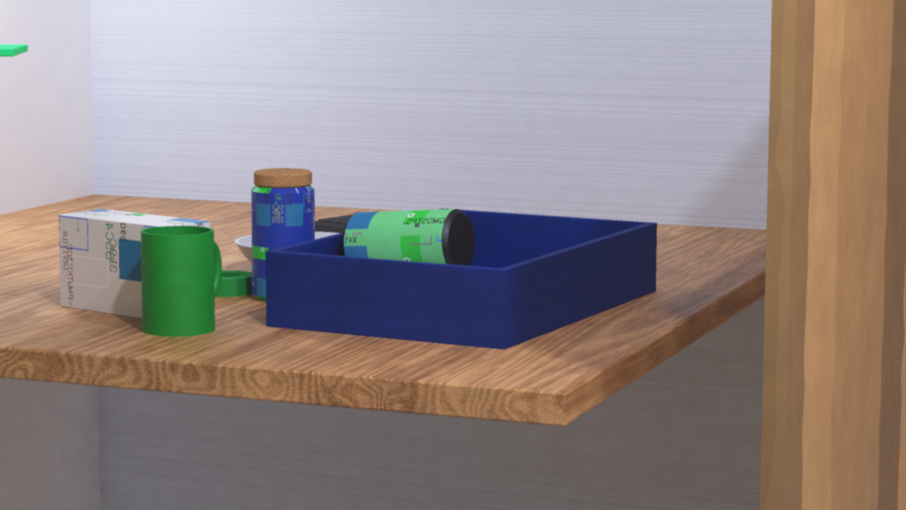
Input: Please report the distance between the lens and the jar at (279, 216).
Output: 7.7 feet
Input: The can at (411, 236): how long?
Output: 0.4 feet
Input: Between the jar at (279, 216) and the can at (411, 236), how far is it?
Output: 0.6 feet
